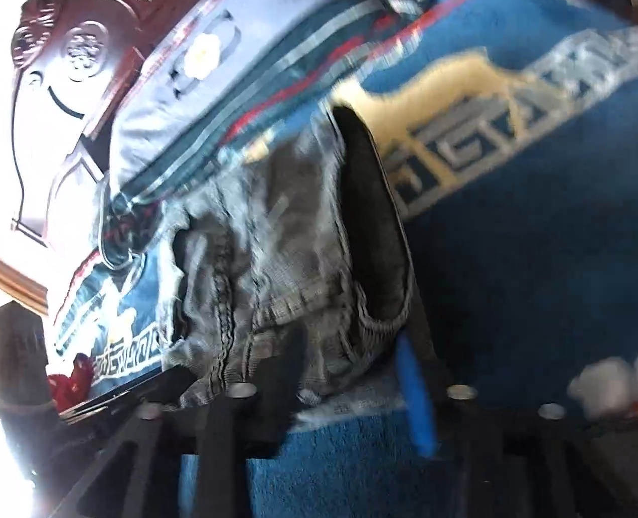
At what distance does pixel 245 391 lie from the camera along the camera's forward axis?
0.266 feet

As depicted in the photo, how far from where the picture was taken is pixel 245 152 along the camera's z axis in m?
0.395

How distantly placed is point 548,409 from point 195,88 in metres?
0.564

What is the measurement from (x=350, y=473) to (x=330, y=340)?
82mm

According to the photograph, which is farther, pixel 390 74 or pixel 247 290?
pixel 390 74

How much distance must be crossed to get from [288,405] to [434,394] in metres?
0.042

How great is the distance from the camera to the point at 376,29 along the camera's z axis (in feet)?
0.978

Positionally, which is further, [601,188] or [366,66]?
[366,66]

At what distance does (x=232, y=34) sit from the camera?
382 mm

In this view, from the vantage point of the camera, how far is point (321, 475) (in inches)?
5.73

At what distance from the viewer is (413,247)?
7.09 inches

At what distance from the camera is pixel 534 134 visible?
15.0cm

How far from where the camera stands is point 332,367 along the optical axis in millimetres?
124

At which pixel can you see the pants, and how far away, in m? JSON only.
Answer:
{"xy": [274, 270], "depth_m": 0.157}

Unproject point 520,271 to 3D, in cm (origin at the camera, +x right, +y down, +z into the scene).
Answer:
(10.0, 0.7, 13.1)

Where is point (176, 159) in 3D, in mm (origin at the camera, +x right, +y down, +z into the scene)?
(-249, -169, 476)

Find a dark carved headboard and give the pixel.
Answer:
(72, 41)

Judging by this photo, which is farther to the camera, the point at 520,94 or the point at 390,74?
the point at 390,74

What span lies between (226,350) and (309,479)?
91mm
